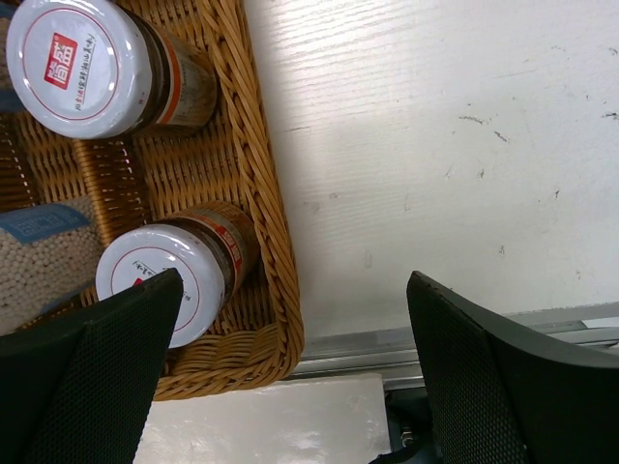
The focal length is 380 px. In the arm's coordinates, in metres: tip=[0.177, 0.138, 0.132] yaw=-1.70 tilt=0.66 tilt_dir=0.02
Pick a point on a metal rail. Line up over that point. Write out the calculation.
Metal rail: at (387, 353)
Where the gripper would land: (321, 220)
Error right in the image ≈ 0.052 m
Error up in the image ≈ -0.103 m
Image right, in the arm's axes = (cos(yaw), sin(yaw)) = (cos(-1.70), sin(-1.70)) = (-0.129, -0.992)
Image up, in the arm's axes = (-sin(yaw), cos(yaw)) = (0.992, -0.129)
Move = error right · image right + error up · image up = 0.052 · (-0.129, -0.992) + (-0.103) · (0.992, -0.129) = (-0.109, -0.038) m
New position = tip + move = (0.177, 0.138) + (-0.109, -0.038) = (0.068, 0.100) m
Length of the move = √((-0.109)² + (-0.038)²) = 0.115 m
Already lined up (within 0.02 m)? 0.115 ≥ 0.02, so no
